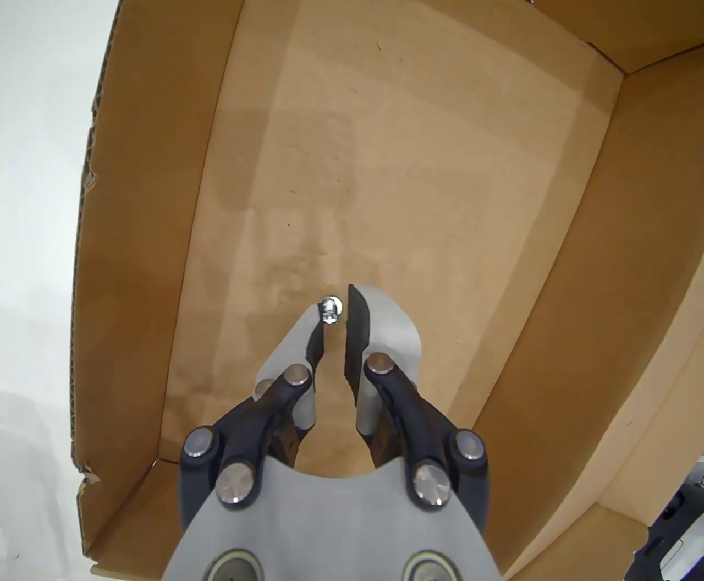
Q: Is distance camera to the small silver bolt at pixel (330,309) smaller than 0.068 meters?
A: nope
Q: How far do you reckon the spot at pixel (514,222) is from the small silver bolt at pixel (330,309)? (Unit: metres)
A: Straight line: 0.116 meters.
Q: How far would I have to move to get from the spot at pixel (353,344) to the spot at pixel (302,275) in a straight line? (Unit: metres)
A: I get 0.052 meters.
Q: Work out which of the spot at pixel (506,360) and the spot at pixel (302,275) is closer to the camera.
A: The spot at pixel (302,275) is closest.
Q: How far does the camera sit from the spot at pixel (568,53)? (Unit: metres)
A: The spot at pixel (568,53) sits about 0.125 meters away.
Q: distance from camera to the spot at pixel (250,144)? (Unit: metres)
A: That's 0.121 meters.
